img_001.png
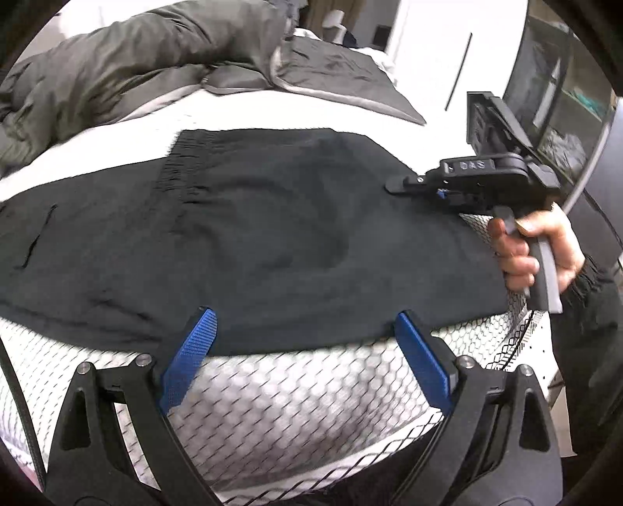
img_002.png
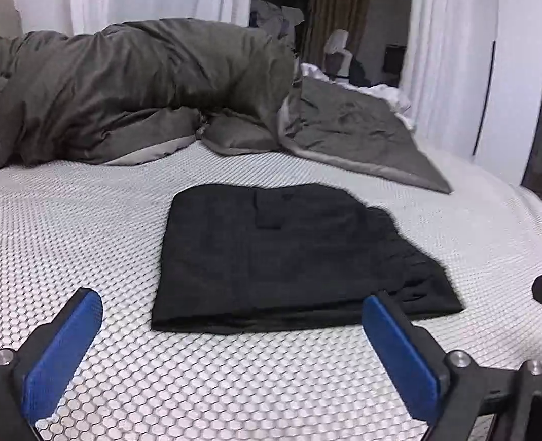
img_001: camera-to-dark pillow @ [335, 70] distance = 73.3 cm.
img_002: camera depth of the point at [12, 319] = 23.2 cm.
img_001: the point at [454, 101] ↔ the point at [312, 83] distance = 168.9 cm.
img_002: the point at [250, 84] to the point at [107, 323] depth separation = 61.4 cm.
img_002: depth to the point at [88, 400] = 19.2 cm.
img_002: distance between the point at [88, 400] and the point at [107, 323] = 9.3 cm.
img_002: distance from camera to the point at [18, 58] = 55.7 cm.
